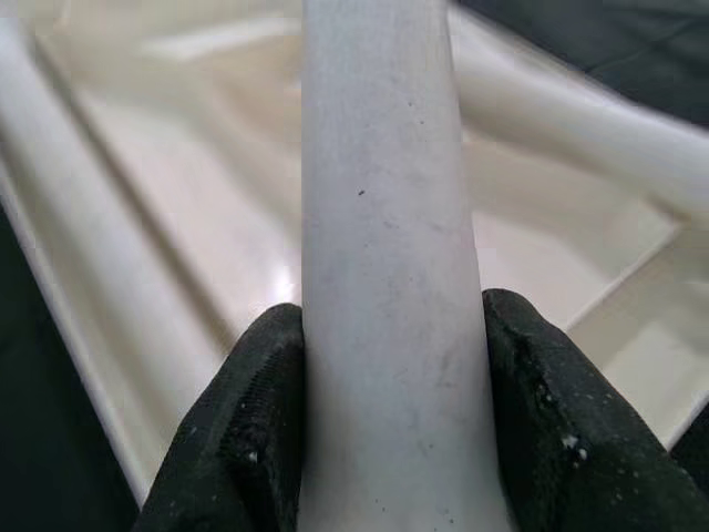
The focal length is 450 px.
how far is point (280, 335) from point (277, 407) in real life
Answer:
Roughly 1.4 cm.
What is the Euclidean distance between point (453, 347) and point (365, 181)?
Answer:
approx 3.2 cm
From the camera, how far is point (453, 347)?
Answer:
Point (453, 347) sits about 7.4 cm away.
